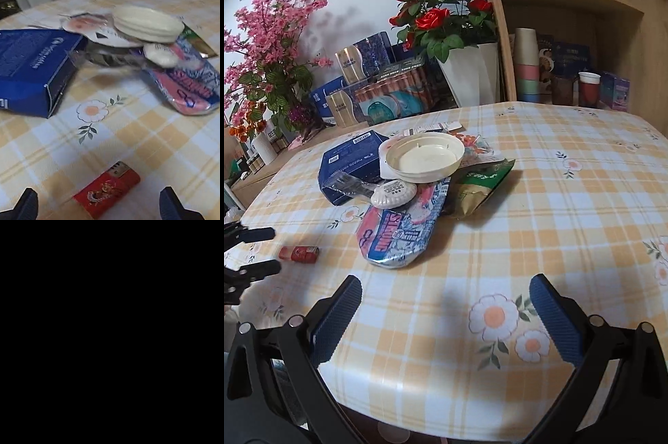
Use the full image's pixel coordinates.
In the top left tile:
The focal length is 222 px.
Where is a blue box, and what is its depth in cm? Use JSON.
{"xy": [12, 73], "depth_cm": 19.6}
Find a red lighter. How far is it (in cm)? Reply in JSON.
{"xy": [105, 193], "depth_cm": 15.2}
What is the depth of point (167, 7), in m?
0.428
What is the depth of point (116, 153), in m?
0.184
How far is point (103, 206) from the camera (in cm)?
14.7
